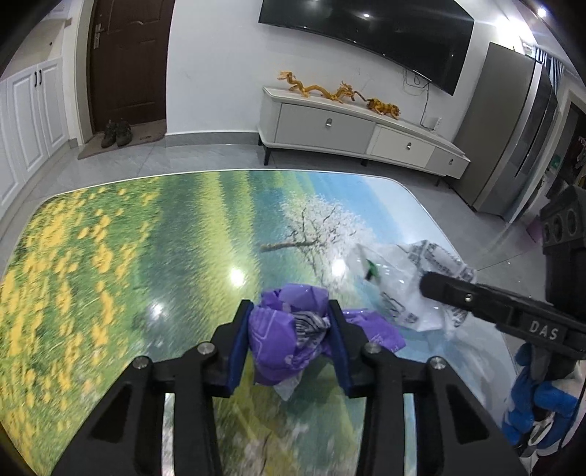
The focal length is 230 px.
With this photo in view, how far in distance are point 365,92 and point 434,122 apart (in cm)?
79.3

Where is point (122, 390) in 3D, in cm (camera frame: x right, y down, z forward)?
(-5.6, 4.8, 4.7)

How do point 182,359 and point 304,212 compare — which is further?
point 304,212

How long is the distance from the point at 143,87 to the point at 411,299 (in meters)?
2.209

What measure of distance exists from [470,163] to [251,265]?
2301mm

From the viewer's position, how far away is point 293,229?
0.699 ft

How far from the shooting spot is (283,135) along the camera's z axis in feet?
3.578

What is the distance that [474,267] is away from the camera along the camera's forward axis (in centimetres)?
100.9

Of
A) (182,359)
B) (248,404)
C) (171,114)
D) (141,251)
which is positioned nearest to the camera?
(182,359)

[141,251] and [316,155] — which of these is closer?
[141,251]

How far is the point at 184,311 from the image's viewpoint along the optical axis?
14.0cm

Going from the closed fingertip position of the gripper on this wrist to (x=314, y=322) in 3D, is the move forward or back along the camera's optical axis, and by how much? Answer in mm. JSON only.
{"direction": "back", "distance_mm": 31}

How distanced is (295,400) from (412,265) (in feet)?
0.384

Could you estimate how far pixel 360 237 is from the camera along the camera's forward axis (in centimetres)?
22.4

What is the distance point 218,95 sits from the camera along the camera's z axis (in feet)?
3.540

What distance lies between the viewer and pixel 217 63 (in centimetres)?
91.2

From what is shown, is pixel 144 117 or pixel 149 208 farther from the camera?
pixel 144 117

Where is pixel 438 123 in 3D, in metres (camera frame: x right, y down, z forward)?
(1.303, -1.078, 1.426)

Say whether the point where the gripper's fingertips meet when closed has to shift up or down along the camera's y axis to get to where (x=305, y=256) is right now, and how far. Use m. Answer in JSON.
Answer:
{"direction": "up", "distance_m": 0.026}

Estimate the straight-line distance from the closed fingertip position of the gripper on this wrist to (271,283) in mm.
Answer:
42

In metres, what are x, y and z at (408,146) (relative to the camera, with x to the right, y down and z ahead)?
(0.822, -0.694, 1.292)

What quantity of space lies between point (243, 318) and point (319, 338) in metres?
0.037

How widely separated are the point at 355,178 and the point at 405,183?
56.51 inches

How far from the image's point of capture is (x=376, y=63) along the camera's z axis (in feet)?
3.403

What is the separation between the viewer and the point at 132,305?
0.131 m

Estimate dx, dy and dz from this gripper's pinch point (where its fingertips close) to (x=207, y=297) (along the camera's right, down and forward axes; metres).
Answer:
(-0.059, 0.002, 0.021)

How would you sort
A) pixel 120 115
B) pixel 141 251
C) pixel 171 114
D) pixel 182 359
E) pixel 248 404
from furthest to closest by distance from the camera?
pixel 120 115 > pixel 171 114 > pixel 141 251 > pixel 248 404 > pixel 182 359
